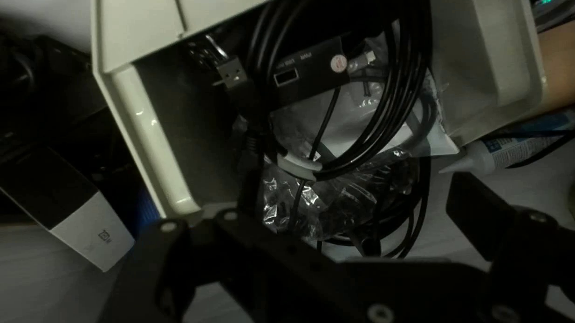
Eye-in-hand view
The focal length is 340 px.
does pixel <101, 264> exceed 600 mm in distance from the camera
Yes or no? No
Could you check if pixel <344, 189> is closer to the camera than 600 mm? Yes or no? Yes
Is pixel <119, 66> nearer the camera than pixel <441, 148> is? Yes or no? Yes
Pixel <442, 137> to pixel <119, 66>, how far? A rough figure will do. 245 mm
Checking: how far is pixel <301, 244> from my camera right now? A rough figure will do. 92 mm
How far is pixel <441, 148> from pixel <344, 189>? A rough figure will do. 97 mm
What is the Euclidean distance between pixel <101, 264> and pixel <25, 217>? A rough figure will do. 84 mm
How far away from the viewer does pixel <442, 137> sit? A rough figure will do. 286 mm
